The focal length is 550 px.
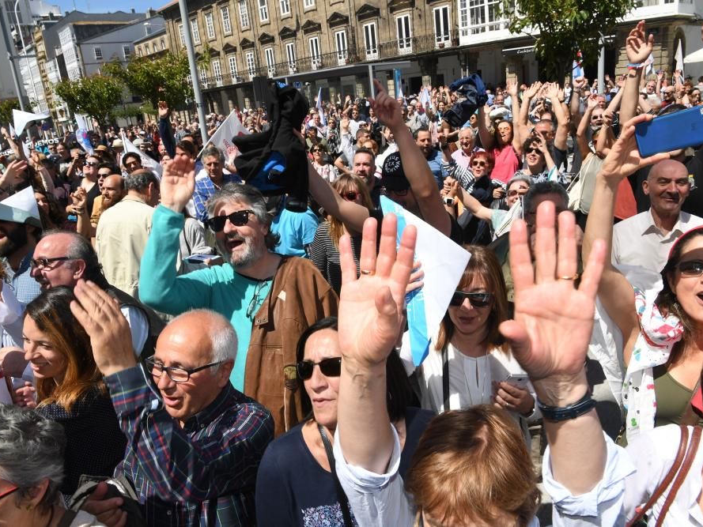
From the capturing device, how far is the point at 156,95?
2641cm

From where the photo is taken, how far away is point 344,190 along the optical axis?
425 centimetres

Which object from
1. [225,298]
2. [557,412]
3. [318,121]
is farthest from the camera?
[318,121]

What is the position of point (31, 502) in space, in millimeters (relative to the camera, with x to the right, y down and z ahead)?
(-966, 720, 1653)

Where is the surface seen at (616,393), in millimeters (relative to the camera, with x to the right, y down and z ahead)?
(1286, 633, 2688)

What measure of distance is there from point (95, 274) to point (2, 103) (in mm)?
38579

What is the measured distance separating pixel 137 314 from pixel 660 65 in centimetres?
3122

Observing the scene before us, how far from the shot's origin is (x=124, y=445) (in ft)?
7.37

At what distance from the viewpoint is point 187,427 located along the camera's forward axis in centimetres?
203

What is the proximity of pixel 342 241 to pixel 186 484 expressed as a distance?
0.90 metres

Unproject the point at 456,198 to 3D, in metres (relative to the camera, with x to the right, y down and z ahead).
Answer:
(0.94, -0.58, 4.91)

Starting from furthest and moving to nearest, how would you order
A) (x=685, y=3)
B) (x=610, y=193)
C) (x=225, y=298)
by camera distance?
(x=685, y=3)
(x=225, y=298)
(x=610, y=193)

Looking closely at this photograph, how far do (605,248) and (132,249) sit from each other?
3683mm

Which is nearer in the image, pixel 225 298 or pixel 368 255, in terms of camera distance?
pixel 368 255

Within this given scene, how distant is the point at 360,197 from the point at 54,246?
212 centimetres

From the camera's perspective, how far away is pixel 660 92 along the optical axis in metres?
12.4

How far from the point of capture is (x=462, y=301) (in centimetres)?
238

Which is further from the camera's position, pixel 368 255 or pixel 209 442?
pixel 209 442

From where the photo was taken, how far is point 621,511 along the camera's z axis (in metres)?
1.36

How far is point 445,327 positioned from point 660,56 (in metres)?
31.0

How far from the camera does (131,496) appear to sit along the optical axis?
1895mm

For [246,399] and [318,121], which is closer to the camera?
[246,399]

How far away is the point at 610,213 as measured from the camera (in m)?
2.29
